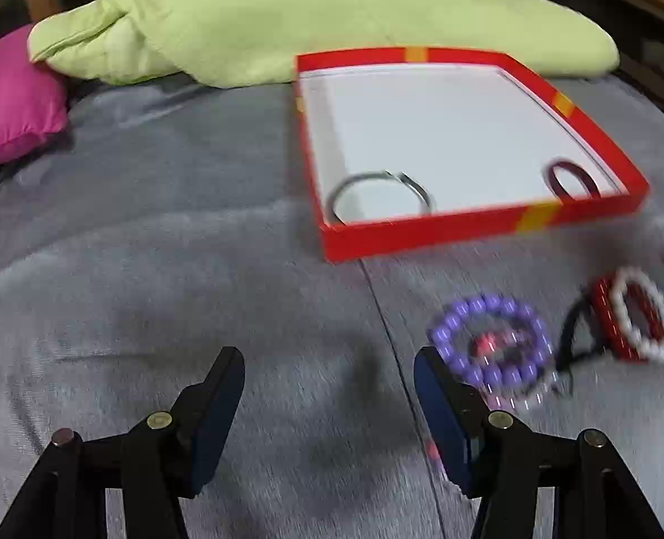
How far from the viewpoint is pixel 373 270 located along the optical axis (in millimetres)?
191

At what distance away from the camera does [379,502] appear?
122mm

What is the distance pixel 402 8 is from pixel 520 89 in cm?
16.9

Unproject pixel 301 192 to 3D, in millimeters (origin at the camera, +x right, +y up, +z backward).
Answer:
(-21, 54, -239)

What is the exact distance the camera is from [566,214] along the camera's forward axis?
0.186 m

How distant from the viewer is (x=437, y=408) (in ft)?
0.282

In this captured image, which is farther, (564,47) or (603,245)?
(564,47)

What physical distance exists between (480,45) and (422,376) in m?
0.422

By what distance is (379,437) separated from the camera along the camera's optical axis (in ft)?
0.453

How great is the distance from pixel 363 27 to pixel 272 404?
1.275 feet

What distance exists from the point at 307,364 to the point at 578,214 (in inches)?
7.82

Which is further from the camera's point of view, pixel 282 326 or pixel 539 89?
pixel 539 89

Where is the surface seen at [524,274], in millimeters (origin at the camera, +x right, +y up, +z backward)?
(113, -3, -179)

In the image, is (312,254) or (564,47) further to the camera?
(564,47)

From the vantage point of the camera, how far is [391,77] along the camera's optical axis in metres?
0.328

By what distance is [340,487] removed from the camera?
126mm

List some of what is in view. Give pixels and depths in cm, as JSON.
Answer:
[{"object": "grey bed", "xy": [159, 301], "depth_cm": 18.8}, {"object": "red box", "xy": [439, 225], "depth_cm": 18.0}]

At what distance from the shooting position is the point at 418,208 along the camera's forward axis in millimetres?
211
